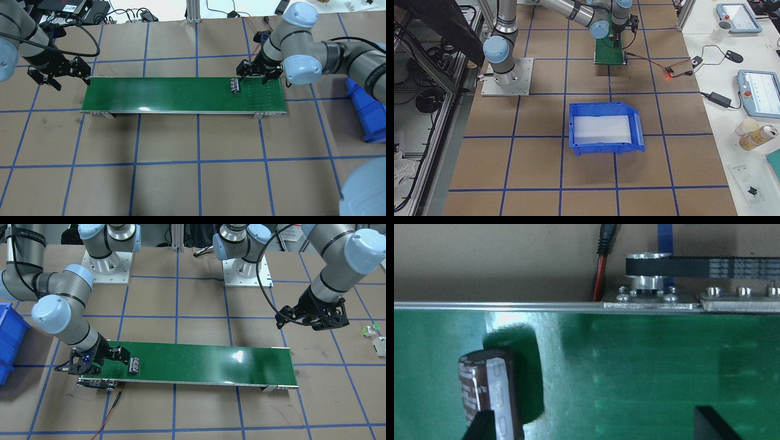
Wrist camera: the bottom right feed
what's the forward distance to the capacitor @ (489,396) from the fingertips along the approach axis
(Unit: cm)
2
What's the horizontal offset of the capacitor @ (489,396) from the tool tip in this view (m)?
left 0.06
